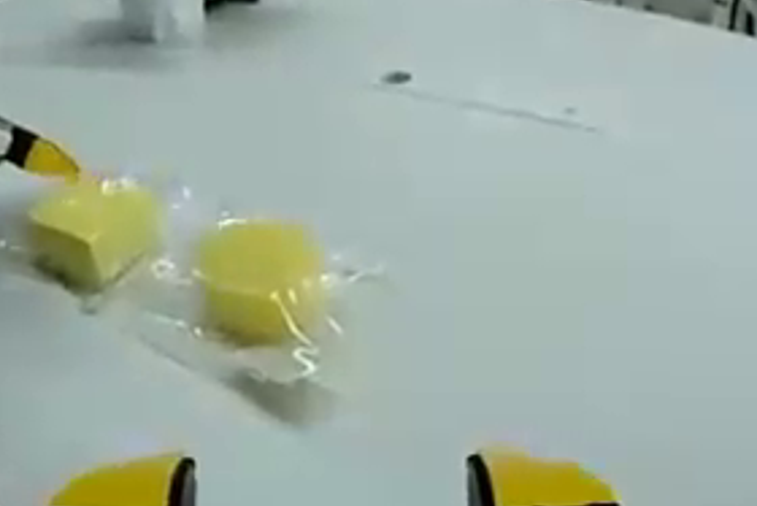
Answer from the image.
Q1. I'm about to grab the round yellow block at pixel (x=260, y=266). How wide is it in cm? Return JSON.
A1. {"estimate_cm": 7.1}

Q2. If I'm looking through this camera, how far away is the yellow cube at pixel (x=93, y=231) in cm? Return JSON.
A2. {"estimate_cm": 37.7}

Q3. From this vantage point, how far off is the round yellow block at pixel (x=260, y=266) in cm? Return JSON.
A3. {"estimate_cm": 34.0}

